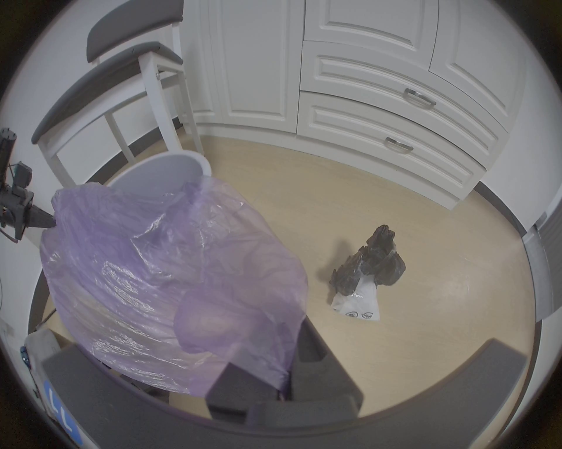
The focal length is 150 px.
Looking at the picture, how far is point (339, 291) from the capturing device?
10.26 inches

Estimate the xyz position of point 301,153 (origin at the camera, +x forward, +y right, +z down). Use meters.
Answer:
(0.643, 0.093, -0.324)

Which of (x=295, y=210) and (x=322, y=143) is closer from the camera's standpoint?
(x=295, y=210)

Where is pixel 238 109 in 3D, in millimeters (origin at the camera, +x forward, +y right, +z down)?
(588, -198, -537)

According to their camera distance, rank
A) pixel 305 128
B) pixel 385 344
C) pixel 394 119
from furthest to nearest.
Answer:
pixel 305 128
pixel 394 119
pixel 385 344

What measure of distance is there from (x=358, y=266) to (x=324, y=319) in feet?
0.45

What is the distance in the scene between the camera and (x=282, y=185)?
50.7 cm

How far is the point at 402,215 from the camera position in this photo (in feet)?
1.45

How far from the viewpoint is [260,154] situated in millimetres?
630

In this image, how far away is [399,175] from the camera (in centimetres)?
51.1

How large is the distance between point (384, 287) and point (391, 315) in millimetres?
69

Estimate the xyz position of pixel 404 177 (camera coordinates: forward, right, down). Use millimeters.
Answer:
(503, 511, -197)

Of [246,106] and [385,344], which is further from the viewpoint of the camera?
[246,106]

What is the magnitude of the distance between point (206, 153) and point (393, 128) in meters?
0.79

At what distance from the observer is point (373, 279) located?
0.23m

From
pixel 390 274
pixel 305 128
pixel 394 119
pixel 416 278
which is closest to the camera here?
pixel 390 274

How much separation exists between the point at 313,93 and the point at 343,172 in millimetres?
321

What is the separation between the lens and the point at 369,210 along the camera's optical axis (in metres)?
0.45

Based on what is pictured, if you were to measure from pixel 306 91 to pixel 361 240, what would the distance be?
1.763 feet

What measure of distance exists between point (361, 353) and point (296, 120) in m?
0.76

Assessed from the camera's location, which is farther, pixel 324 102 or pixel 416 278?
pixel 324 102

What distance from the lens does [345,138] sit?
1.681 feet

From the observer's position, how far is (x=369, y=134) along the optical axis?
456 millimetres
